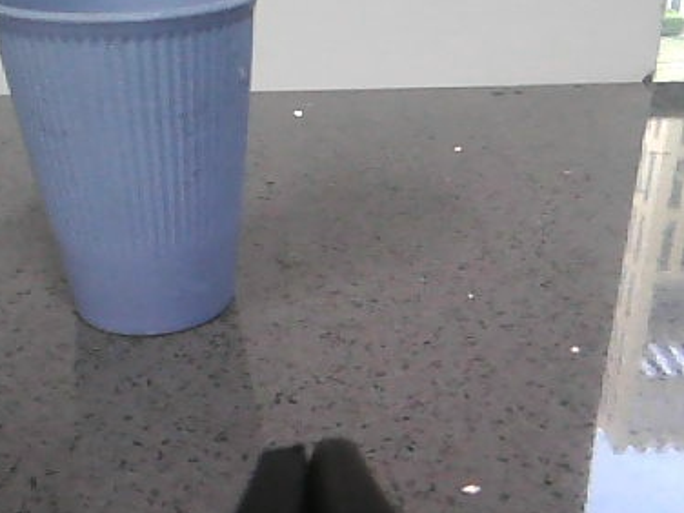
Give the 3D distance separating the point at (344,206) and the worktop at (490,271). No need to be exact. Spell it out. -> Nine centimetres
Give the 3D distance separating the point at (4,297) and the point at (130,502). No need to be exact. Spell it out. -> Thirteen centimetres
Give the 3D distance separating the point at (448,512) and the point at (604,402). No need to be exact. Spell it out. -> Seven centimetres
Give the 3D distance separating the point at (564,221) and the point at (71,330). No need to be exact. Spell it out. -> Twenty-one centimetres
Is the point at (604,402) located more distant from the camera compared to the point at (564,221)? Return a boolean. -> False
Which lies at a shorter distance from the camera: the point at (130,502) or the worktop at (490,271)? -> The point at (130,502)
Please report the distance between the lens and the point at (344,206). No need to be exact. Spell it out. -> Forty centimetres
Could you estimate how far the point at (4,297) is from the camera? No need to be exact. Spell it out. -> Thirty-two centimetres
